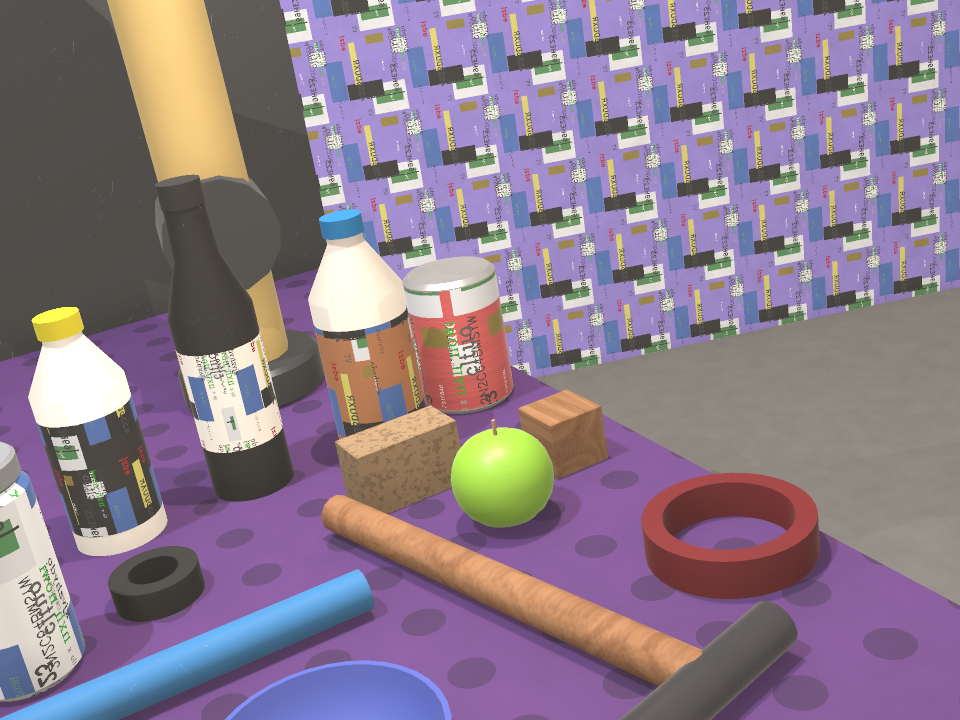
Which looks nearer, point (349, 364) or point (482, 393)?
point (349, 364)

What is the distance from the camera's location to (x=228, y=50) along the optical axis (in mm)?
1254

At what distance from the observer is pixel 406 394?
835 millimetres

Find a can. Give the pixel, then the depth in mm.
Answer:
(458, 334), 885 mm

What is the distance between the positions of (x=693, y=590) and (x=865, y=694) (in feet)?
0.39

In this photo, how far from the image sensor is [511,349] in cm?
334.8

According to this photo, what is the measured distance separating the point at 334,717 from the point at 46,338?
0.34 metres

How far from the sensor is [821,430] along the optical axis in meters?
2.81

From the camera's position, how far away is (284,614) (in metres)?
0.64

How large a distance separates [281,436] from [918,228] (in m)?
3.02

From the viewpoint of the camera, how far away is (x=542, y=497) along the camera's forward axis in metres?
0.72

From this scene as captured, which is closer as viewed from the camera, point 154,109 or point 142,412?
point 154,109

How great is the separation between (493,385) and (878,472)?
190.8cm

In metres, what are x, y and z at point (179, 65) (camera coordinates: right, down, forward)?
(-0.234, -0.229, 0.894)

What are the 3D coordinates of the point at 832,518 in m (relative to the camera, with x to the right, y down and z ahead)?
(0.748, 0.336, 2.437)

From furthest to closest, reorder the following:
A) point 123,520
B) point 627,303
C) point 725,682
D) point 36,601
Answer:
point 627,303 > point 123,520 > point 36,601 > point 725,682

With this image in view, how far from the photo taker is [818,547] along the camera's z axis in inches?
25.67

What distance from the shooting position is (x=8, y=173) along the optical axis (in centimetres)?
118.2
